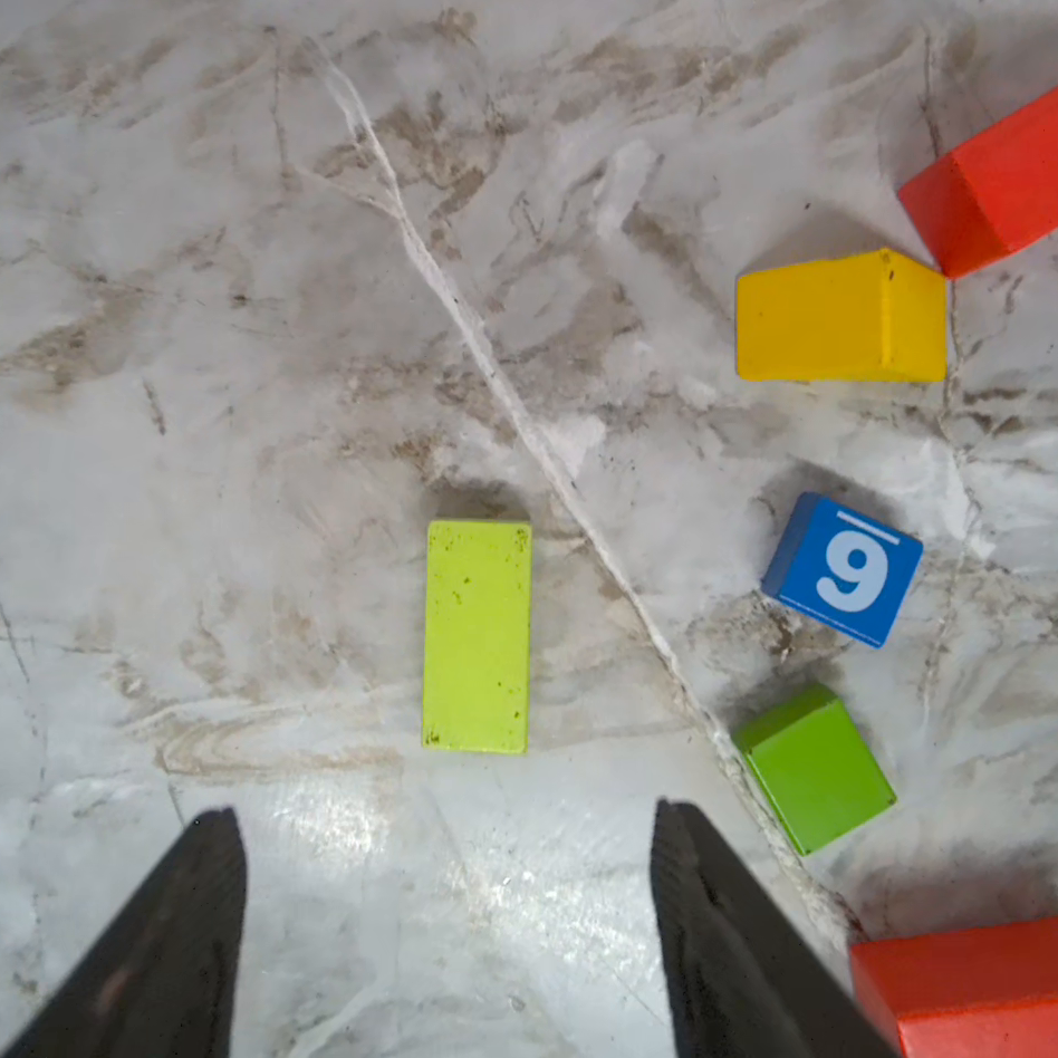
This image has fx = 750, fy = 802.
If a scanner read this picture from top to bottom, which of the lime-green brick at (806, 752) or the light blue block at (843, 563) would get scanned first? The light blue block.
Reading the picture as a north-up map, is the lime-green brick at (806, 752) further north than the light blue block at (843, 563)? No.
If the light blue block at (843, 563) were pushed sideways toward the image's middle, would it go right or left? Left.
